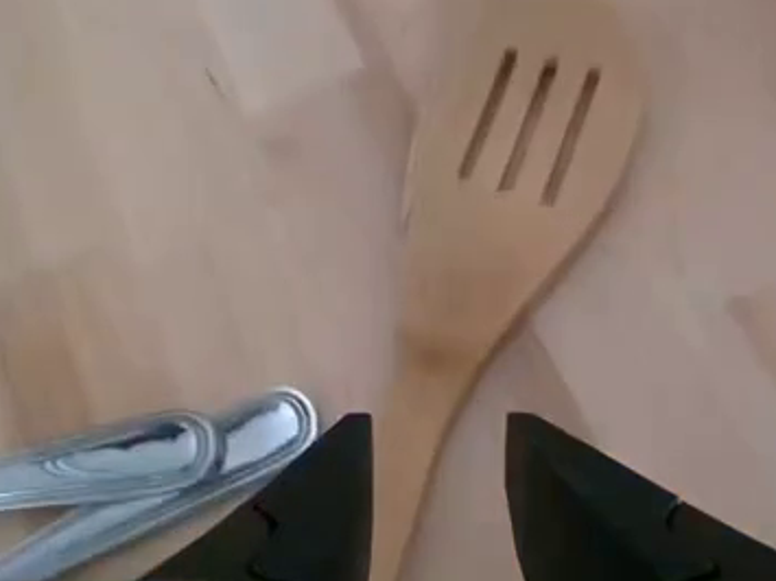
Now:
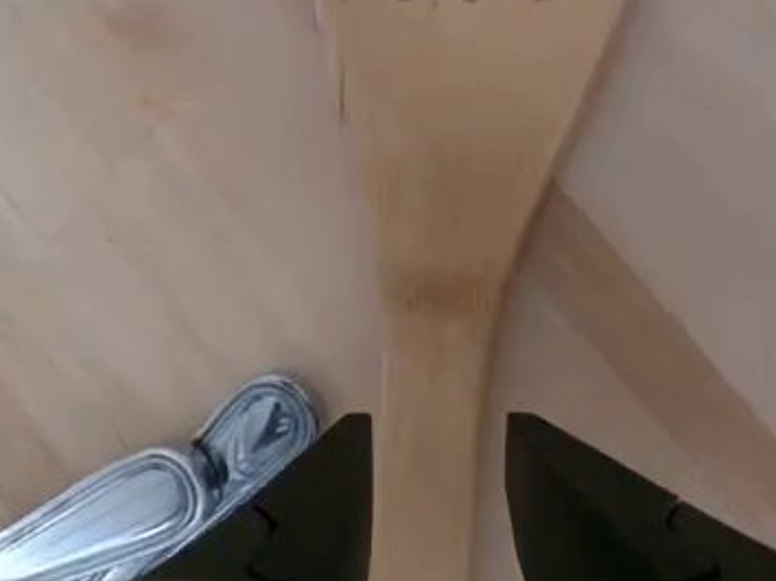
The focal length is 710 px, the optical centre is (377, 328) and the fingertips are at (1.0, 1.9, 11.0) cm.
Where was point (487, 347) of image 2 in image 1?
[455, 403]
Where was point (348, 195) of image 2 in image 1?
[384, 283]
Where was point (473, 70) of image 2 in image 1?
[492, 230]
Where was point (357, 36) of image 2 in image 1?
[427, 190]
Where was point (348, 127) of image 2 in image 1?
[405, 240]
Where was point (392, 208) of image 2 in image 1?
[418, 296]
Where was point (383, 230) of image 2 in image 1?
[407, 308]
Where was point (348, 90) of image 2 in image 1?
[413, 218]
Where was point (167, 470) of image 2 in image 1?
[186, 427]
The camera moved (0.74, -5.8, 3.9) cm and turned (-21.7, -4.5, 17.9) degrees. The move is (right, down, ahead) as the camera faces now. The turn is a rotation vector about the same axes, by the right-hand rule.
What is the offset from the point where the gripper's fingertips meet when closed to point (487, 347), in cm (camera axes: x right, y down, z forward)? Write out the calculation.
Match in image 1: (455, 403)
Lens distortion: small
Corrected for the turn = (455, 403) rotated by (21.7, 4.5, -17.9) degrees = (493, 93)
Parallax in y = 93 − 347 = -254 px
Pixels from centre = 93 − 328 = -235 px
Depth = (focal length × move down − pixels from centre × move ahead) / parallax = (710 × (-5.8) − (-235) × 3.9) / (-254) = (-4118 − (-916.5)) / (-254) = -3201.5 / (-254) = 12.6 cm
Right of the camera = (x − centre x) × depth / focal length = (487 − 377) × 12.6 / 710 = 2.0 cm
Down from the camera = (y − centre y) × depth / focal length = (347 − 328) × 12.6 / 710 = 0.3 cm
Offset = (right, down, depth) − fingertips = (2.0, 0.3, 12.6) − (1.0, 1.9, 11.0) = (1.0, -1.6, 1.6) cm
Would closing now pinch that exact spot? no
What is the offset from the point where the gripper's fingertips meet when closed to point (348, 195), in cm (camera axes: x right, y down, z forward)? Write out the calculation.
Match in image 1: (384, 283)
Lens distortion: small
Corrected for the turn = (384, 283) rotated by (21.7, 4.5, -17.9) degrees = (382, -13)
Parallax in y = -13 − 195 = -208 px
Pixels from centre = -13 − 328 = -341 px
Depth = (focal length × move down − pixels from centre × move ahead) / parallax = (710 × (-5.8) − (-341) × 3.9) / (-208) = (-4118 − (-1329.9)) / (-208) = -2788.1 / (-208) = 13.4 cm
Right of the camera = (x − centre x) × depth / focal length = (348 − 377) × 13.4 / 710 = -0.5 cm
Down from the camera = (y − centre y) × depth / focal length = (195 − 328) × 13.4 / 710 = -2.5 cm
Offset = (right, down, depth) − fingertips = (-0.5, -2.5, 13.4) − (1.0, 1.9, 11.0) = (-1.5, -4.4, 2.4) cm
Would closing now pinch that exact spot? no
